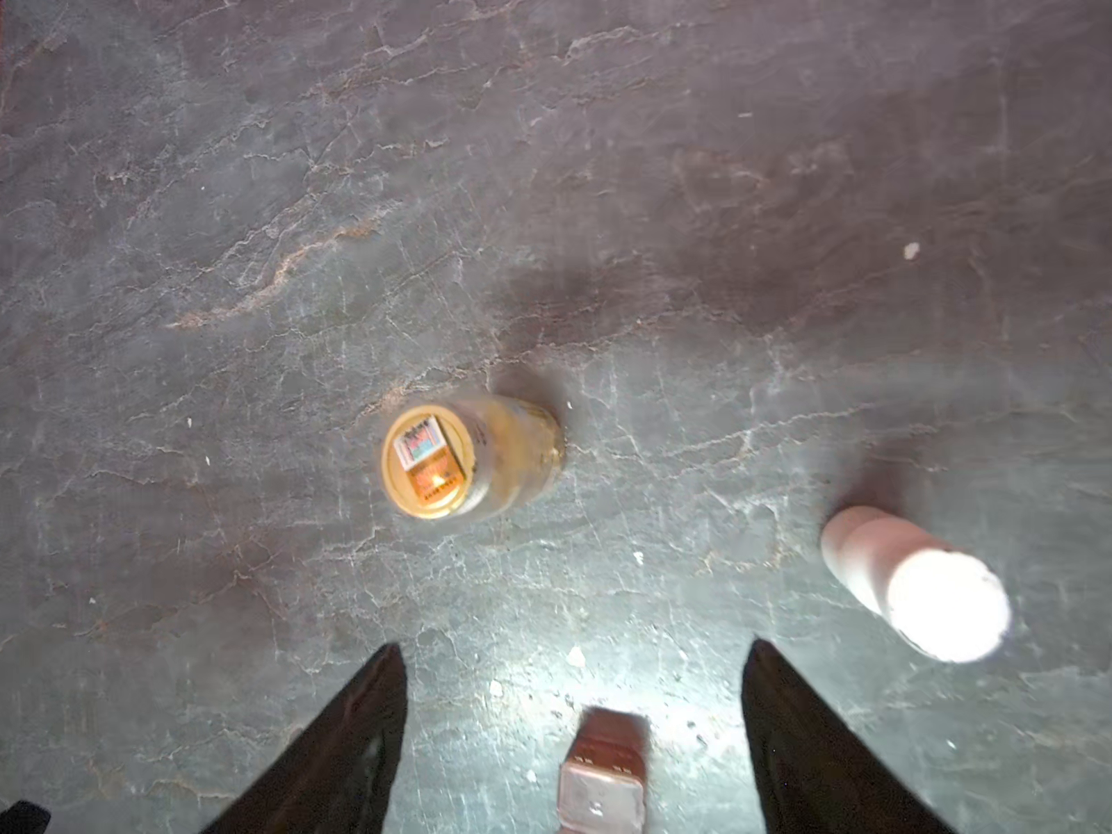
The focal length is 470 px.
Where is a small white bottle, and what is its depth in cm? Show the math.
Position in the image: (934, 592)
Edge pixels: (884, 619), (947, 543)
Apparent size = sqrt((947 - 884)^2 + (619 - 543)^2) = 99 px
Actual size ≈ 2.9 cm
Distance from the camera = focal length * actual size / apparent size = 470 * 2.9 / 99 = 13.8 cm
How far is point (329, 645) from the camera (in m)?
0.28
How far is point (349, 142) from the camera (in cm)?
29.3
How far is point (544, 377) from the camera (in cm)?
25.3
